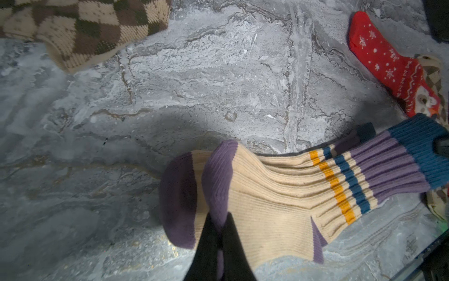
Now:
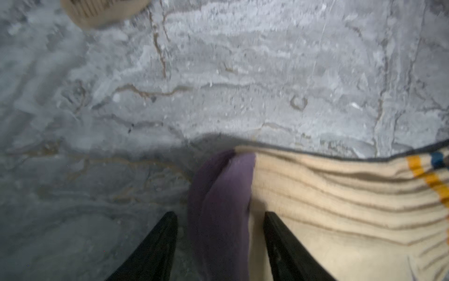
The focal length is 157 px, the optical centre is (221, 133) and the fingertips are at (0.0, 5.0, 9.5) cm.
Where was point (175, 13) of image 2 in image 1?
[137, 57]
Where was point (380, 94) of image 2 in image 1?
[286, 107]
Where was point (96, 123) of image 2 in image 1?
[77, 139]
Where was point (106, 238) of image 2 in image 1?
[87, 225]
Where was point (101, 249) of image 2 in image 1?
[83, 234]
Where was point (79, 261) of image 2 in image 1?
[65, 245]
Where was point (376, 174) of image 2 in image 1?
[289, 164]
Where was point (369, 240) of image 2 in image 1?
[289, 207]
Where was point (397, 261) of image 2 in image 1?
[304, 219]
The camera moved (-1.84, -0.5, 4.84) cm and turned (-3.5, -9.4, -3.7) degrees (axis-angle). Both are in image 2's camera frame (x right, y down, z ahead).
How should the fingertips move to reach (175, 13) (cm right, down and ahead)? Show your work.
Match in image 1: (137, 57)
Lens distortion: small
With the camera's turn undone = (137, 57) rotated by (3.5, 9.4, 3.7) degrees = (171, 46)
Disparity in y = 46 - 13 = 33 px
Pixels from centre = 46 - 133 = -87 px
Depth = (focal length · move down - pixels from centre · move ahead) / disparity = (157 · (-0.5) - (-87) · 4.84) / 33 = (-78.5 - (-421.08)) / 33 = 342.58 / 33 = 10.4 cm
Right of the camera ≈ -3.0 cm
Down from the camera ≈ -7.4 cm
Offset = (right, down, depth) - fingertips = (-3.0, -7.4, 10.4) - (0.0, 5.0, 9.5) = (-3.0, -12.4, 0.9) cm
Between the fingers? no
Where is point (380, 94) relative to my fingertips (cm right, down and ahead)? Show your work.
Match in image 1: (286, 107)
Lens distortion: small
With the camera's turn undone = (286, 107) rotated by (3.5, 9.4, 3.7) degrees = (322, 100)
Disparity in x = 322 - 380 = -58 px
Pixels from centre = 322 - 221 = 101 px
Depth = (focal length · move right - pixels from centre · move ahead) / disparity = (157 · (-1.84) - 101 · 4.84) / (-58) = (-288.88 - 488.84) / (-58) = -777.72 / (-58) = 13.4 cm
Right of the camera = (x - centre x) · depth / focal length = (380 - 221) · 13.4 / 157 = 13.6 cm
Down from the camera = (y - centre y) · depth / focal length = (94 - 133) · 13.4 / 157 = -3.3 cm
Offset = (right, down, depth) - fingertips = (13.6, -3.3, 13.4) - (0.0, 5.0, 9.5) = (13.6, -8.3, 3.9) cm
Between the fingers? no
